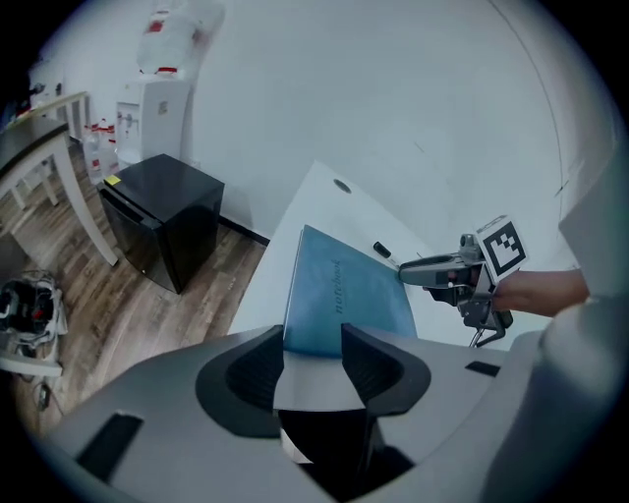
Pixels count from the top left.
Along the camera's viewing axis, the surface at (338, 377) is 11.0 cm out.
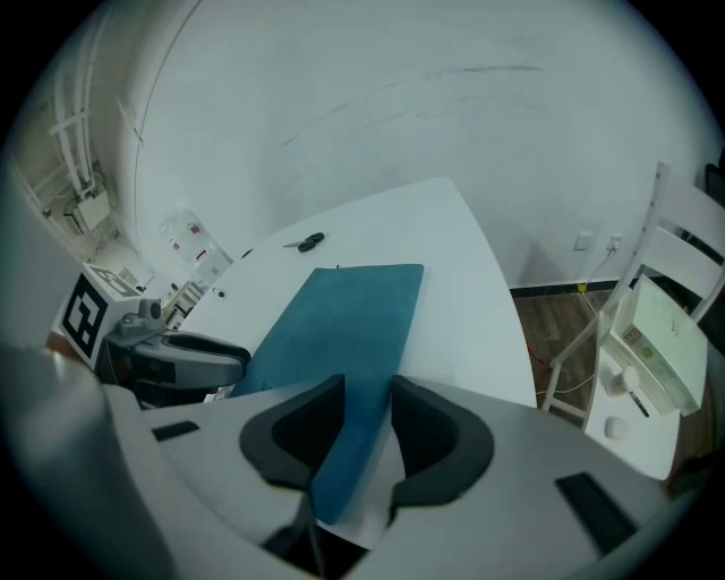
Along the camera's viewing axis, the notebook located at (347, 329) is 14.4 cm out.
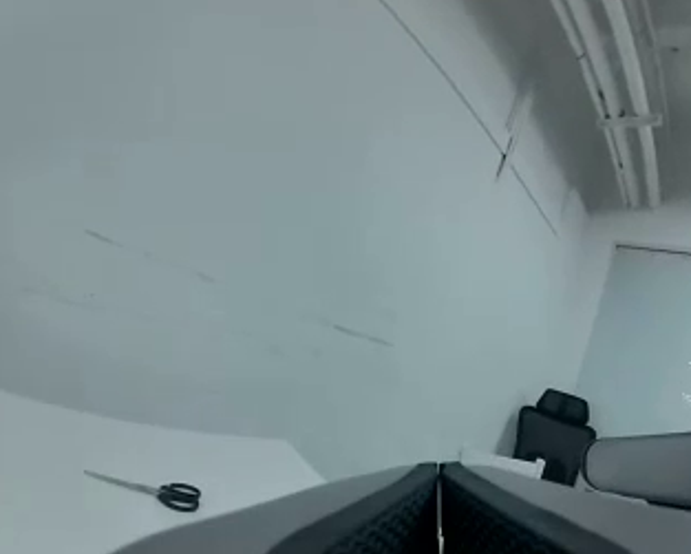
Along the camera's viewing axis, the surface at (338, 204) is 104.5 cm out.
